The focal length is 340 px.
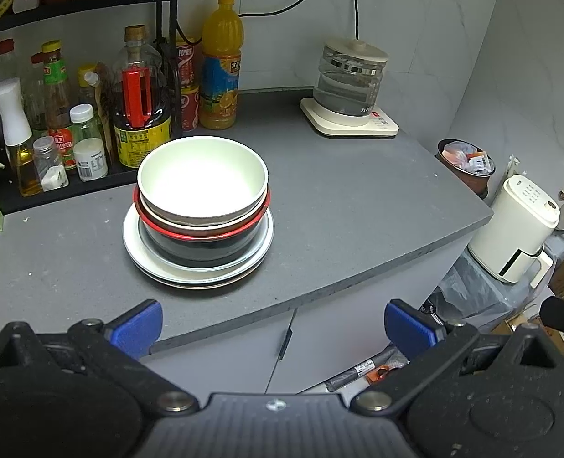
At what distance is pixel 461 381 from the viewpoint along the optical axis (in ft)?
0.20

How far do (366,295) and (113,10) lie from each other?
704 millimetres

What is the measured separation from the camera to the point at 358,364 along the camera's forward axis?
1.08 meters

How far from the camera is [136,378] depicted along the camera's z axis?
66 mm

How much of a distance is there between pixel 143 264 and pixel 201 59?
432mm

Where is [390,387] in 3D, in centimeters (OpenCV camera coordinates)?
(2.3, 3.4, 6.4)

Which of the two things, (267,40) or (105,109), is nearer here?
(105,109)

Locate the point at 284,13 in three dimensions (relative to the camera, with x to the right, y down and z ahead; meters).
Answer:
(0.007, -0.480, 0.650)

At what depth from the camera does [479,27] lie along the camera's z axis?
91.1 centimetres

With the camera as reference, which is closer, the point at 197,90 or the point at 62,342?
the point at 62,342

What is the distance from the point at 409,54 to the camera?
0.89 m

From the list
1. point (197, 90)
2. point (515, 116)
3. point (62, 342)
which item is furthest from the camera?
point (515, 116)

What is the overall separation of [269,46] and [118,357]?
77.0cm

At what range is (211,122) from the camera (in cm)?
68.3

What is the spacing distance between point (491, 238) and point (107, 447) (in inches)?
38.94

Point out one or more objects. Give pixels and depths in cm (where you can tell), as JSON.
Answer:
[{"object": "orange juice bottle", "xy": [221, 62], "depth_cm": 58.8}, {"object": "glass kettle", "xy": [349, 90]}, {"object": "grey counter", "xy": [347, 209], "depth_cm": 57.6}, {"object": "black rack", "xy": [49, 9], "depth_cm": 30.5}, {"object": "red-rimmed black bowl", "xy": [205, 242], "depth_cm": 36.5}, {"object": "cream bowl", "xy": [202, 179], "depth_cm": 41.7}]

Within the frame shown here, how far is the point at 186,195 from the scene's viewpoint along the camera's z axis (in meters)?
0.40

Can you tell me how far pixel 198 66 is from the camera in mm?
612
